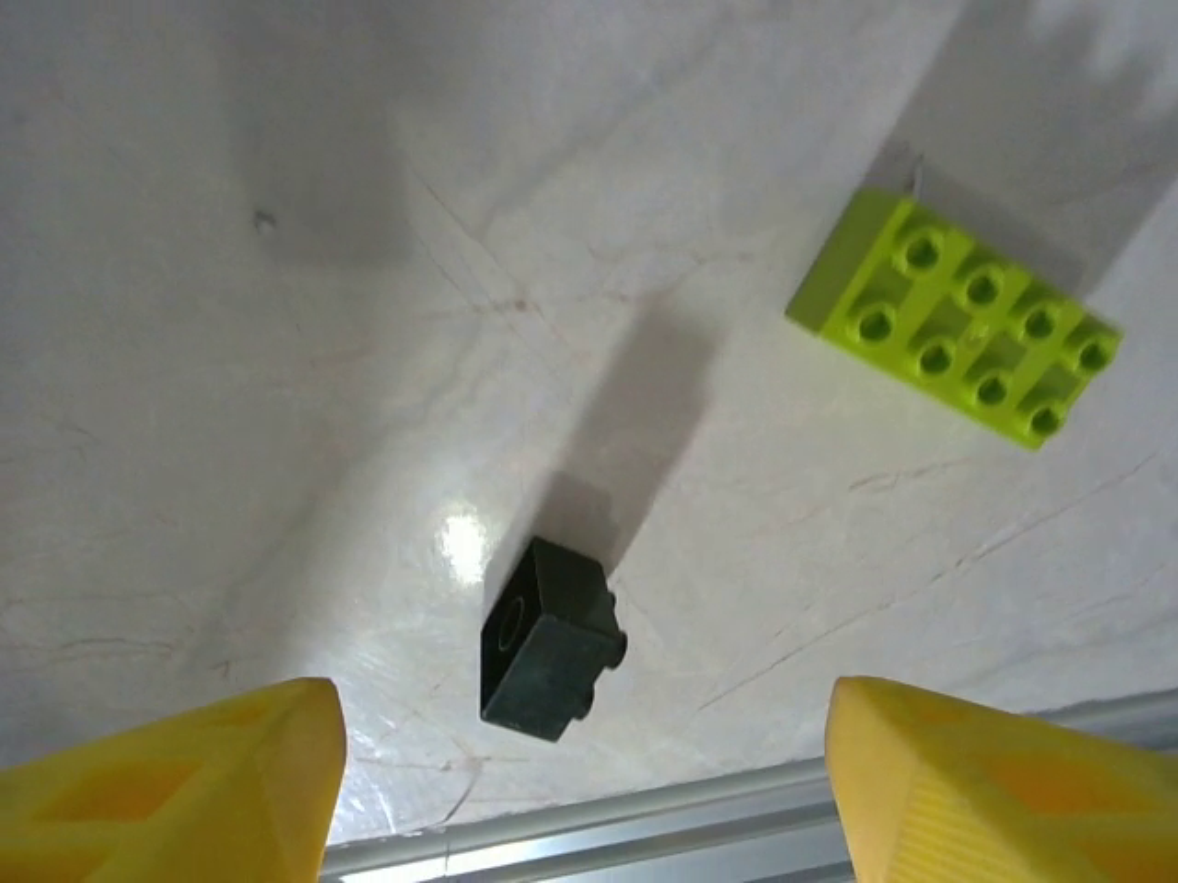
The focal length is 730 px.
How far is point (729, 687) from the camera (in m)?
0.204
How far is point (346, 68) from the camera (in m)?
0.136
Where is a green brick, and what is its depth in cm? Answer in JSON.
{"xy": [902, 289], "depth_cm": 14.5}
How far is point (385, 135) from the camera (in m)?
0.141
